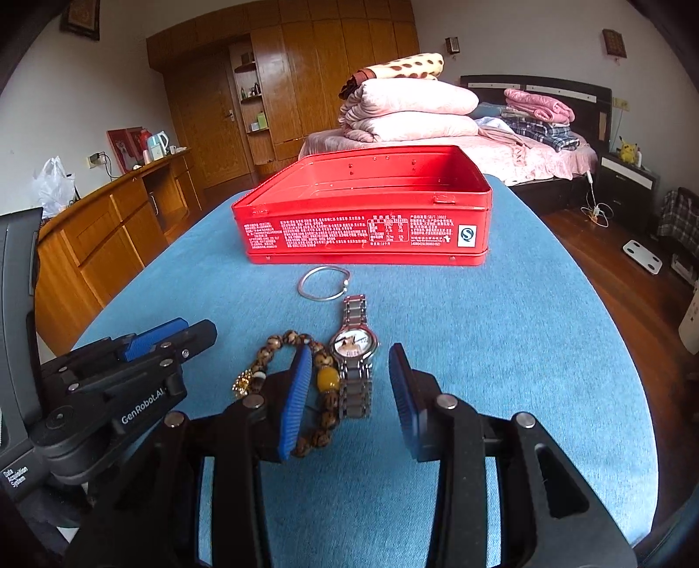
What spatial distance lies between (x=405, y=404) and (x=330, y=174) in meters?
0.417

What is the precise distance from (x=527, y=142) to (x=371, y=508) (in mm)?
1714

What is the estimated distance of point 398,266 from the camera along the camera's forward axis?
23.9 centimetres

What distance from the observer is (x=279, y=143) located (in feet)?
9.970

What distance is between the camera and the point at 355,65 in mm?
2667

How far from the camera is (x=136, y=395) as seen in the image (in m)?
0.075

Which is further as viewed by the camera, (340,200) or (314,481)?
(340,200)

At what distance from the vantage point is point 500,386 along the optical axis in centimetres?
13.1

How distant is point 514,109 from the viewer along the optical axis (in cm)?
125.9

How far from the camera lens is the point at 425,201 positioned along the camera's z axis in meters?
0.199

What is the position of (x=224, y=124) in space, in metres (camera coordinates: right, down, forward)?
(-1.792, -2.322, 3.014)

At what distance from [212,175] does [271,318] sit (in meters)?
4.098

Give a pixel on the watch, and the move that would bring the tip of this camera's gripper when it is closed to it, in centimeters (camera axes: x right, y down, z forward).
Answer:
(355,350), offset (0.2, 0.2, 3.4)

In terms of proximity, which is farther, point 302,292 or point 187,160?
point 187,160

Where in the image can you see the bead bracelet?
(326, 393)

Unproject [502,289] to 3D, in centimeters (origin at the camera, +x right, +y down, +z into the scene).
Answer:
(12.4, 0.2, 19.5)

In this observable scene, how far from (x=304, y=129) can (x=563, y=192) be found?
3.014 metres

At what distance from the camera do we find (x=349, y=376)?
0.148 m

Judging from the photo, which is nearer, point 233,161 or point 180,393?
point 180,393
